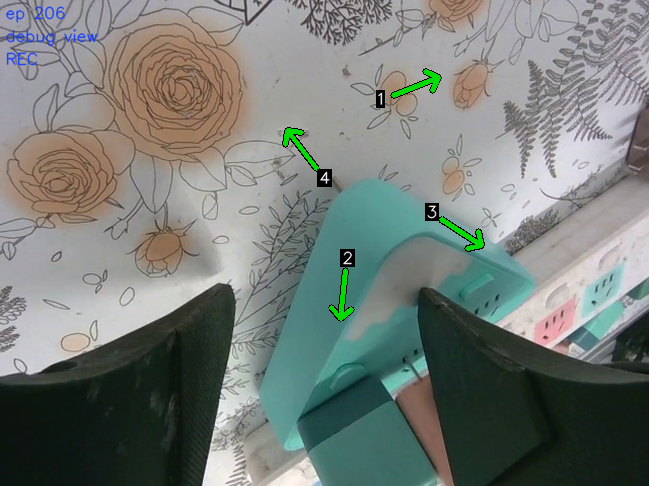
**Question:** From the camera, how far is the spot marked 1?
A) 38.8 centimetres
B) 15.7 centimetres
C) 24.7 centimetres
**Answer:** B) 15.7 centimetres

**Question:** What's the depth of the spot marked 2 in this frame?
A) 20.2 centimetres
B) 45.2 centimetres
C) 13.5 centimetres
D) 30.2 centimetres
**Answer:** C) 13.5 centimetres

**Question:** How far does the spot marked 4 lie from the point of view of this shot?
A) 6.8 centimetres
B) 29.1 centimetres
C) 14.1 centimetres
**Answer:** C) 14.1 centimetres

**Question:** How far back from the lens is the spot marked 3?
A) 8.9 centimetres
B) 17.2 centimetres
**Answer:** B) 17.2 centimetres

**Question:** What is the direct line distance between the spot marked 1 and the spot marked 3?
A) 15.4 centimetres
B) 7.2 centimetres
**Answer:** B) 7.2 centimetres

